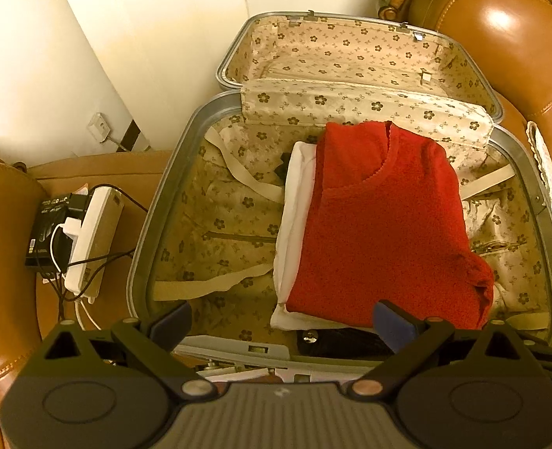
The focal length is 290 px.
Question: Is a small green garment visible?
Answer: no

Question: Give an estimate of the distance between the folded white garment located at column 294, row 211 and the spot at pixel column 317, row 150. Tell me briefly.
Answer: ~3.3in

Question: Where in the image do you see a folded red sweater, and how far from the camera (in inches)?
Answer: column 382, row 227, 11.0in

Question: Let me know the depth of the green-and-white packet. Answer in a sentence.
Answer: I don't see any green-and-white packet in this image.

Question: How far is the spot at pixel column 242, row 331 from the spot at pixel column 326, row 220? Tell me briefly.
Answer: Straight line: 7.0in.

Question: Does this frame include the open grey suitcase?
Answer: yes

